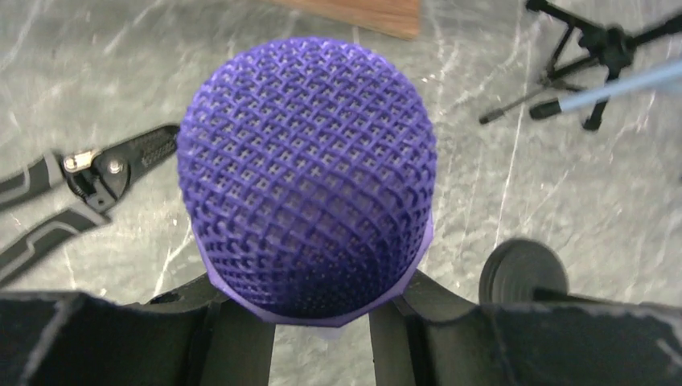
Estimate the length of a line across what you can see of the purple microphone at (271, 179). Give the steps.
Real span ≈ 5.3 cm
Edge pixels: (180, 175), (433, 188)
Span in the image = √((433 − 180)² + (188 − 175)²) = 253 px
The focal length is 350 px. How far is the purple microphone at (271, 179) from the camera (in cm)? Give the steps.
Depth = focal length × real span / span in the image = 350 × 5.3 / 253 = 7.3 cm
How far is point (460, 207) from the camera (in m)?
0.338
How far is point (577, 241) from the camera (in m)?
0.395
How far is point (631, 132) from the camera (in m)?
0.448
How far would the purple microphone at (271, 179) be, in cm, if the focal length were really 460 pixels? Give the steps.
Depth = focal length × real span / span in the image = 460 × 5.3 / 253 = 9.6 cm
